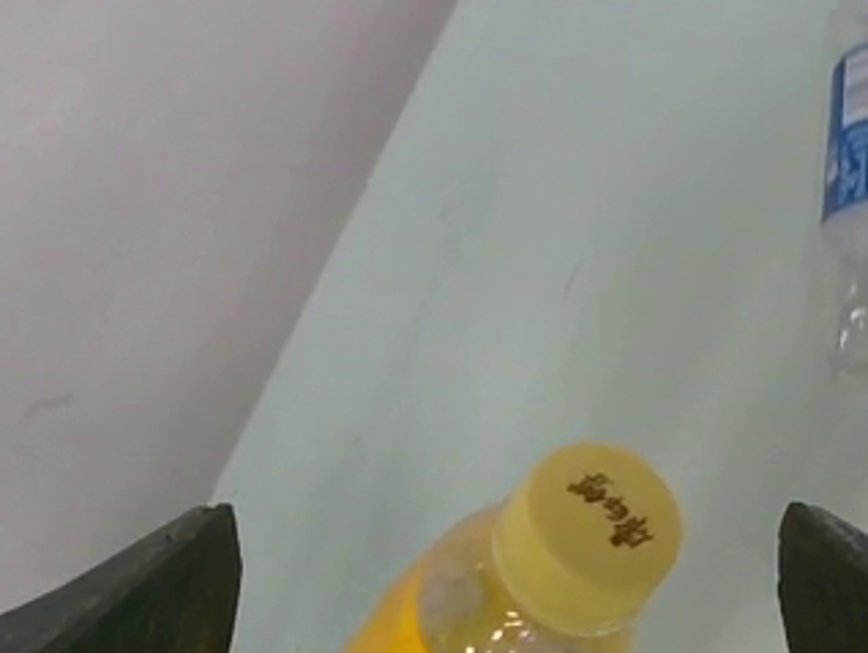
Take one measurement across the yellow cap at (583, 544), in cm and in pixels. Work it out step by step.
Real size ~ 3.6 cm
Edge pixels: (532, 616), (644, 460)
Size in the image = sqrt((644 - 532)**2 + (616 - 460)**2) = 192 px
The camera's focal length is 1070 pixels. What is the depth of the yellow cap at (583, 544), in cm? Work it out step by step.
Distance = focal length * real size / size in the image = 1070 * 3.6 / 192 = 20.1 cm
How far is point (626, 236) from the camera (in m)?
0.590
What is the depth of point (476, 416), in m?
0.625
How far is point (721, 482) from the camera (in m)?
0.495
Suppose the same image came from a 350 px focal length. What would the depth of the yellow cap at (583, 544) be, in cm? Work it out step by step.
Distance = focal length * real size / size in the image = 350 * 3.6 / 192 = 6.6 cm
